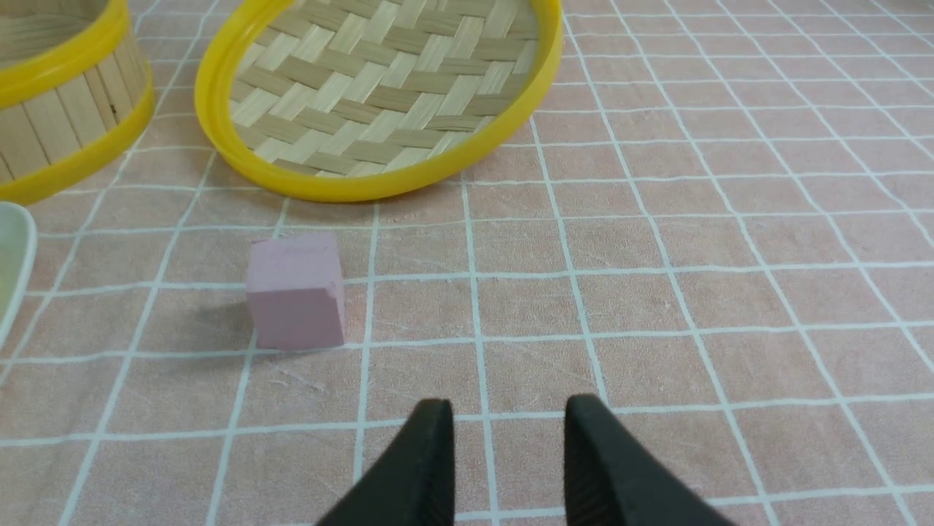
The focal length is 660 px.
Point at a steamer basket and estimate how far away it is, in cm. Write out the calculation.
Position in the image: (361, 93)
Edge pixels: (195, 100), (540, 100)
Span in the image = 540 - 195 = 345 px
Physical span ≈ 20.9 cm
Depth = focal length × physical span / span in the image = 660 × 20.9 / 345 = 40.0 cm
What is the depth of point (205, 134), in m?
0.41
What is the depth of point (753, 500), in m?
0.23
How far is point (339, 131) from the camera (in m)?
0.39
